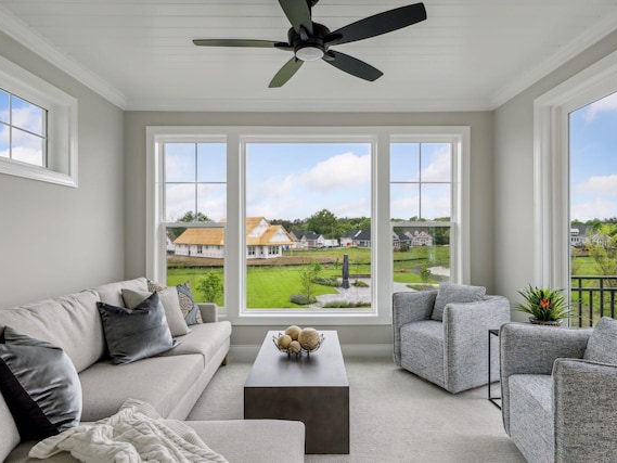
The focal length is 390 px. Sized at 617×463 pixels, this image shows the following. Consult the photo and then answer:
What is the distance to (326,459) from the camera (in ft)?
7.11

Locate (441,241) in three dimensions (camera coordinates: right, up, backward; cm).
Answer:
(140, -10, -407)

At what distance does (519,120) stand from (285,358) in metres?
2.89

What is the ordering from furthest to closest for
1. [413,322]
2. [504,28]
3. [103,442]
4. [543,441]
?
[413,322] > [504,28] > [543,441] > [103,442]

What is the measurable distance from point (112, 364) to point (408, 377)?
2346 millimetres

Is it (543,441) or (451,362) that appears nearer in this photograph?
(543,441)

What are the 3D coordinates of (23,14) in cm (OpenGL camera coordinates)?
(-174, 132, -235)

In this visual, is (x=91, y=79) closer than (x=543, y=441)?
No

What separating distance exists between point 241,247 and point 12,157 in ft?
6.63

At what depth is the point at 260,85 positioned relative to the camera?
11.4 ft

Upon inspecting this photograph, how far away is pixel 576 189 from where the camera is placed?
9.71 ft

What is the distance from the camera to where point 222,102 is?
3.86 m

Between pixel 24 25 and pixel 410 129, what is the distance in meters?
3.22

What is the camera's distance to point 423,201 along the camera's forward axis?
408cm

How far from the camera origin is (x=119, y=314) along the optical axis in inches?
102

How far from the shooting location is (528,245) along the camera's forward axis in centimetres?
335

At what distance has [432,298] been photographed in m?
3.65

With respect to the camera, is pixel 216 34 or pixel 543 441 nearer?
pixel 543 441

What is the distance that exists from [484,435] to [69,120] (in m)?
3.77

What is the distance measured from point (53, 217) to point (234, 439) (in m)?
2.24

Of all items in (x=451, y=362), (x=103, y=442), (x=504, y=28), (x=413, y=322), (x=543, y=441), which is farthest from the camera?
(x=413, y=322)

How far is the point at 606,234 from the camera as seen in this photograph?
2.69 metres

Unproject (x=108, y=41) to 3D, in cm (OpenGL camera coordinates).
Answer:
(-139, 132, -268)
